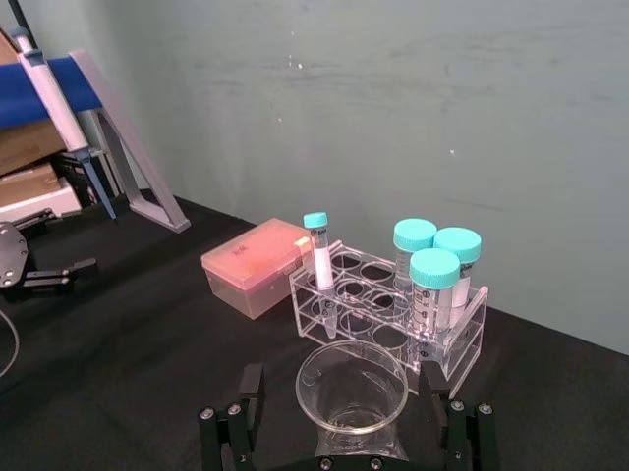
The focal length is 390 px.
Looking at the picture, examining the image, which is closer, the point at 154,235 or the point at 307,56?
the point at 154,235

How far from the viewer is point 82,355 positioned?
1.334ft

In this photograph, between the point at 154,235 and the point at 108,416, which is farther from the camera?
the point at 154,235

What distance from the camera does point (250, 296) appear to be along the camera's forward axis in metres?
0.41

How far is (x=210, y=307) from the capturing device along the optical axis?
448 mm

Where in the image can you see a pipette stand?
(118,138)

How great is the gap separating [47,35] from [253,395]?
193.6cm

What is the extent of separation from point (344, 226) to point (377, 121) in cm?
27.2

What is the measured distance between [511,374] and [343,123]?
1.862ft

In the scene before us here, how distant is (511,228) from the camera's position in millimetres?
638

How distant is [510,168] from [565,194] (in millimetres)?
85

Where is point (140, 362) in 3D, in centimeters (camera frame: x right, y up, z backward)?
(-17.5, -12.7, -38.7)

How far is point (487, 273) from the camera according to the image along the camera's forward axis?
2.315 ft

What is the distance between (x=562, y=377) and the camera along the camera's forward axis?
316 mm

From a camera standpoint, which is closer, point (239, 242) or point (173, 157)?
point (239, 242)

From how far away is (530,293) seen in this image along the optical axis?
0.67 metres

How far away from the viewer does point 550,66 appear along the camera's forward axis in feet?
1.65

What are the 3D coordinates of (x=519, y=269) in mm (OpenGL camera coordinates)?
(354, -57, -662)
